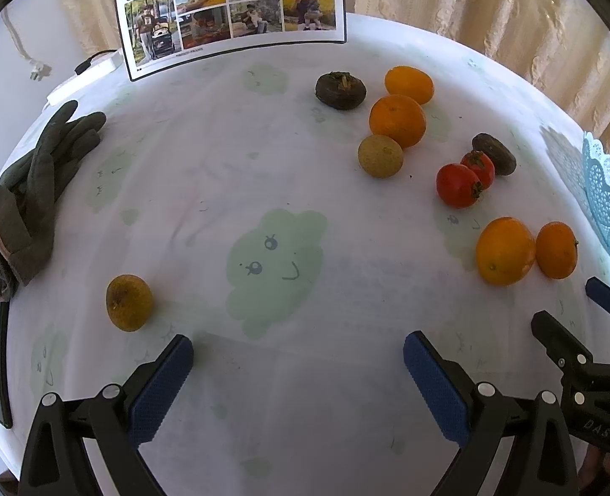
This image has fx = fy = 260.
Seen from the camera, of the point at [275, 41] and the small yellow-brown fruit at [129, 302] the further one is the point at [275, 41].
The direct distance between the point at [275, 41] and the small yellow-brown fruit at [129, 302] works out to 329 mm.
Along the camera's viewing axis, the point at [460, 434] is 51 mm out.
